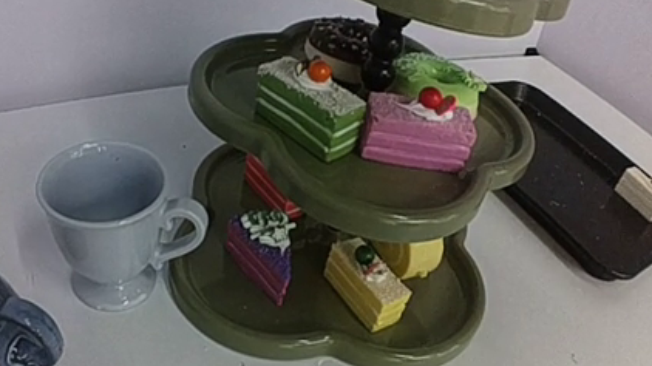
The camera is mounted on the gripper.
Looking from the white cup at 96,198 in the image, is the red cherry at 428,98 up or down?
up
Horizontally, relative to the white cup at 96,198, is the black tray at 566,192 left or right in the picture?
right
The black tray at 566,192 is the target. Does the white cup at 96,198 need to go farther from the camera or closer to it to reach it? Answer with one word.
farther
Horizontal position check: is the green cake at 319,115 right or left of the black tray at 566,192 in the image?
left
